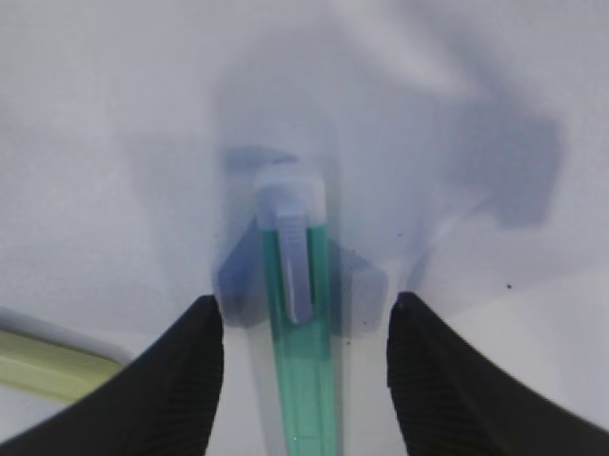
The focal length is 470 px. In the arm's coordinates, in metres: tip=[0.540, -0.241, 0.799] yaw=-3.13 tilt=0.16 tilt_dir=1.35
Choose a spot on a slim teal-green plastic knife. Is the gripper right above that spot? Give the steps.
Slim teal-green plastic knife: at (303, 332)
Where the gripper would land: (301, 308)
Gap right in the picture ≈ 0.000 m
Gap up in the picture ≈ -0.001 m
Picture right, in the arm's axes = (cos(yaw), sin(yaw)) = (cos(-3.13), sin(-3.13)) = (-1.000, -0.012)
Picture up, in the arm's axes = (-sin(yaw), cos(yaw)) = (0.012, -1.000)
Move = gap right × picture right + gap up × picture up = 0.000 × (-1.000, -0.012) + (-0.001) × (0.012, -1.000) = (0.000, 0.001) m
Target = tip + move = (0.540, -0.241) + (0.000, 0.001) = (0.540, -0.240) m
Distance to move = √(0.000² + 0.001²) = 0.001 m
Lined up (within 0.02 m)? 0.001 < 0.02, so yes
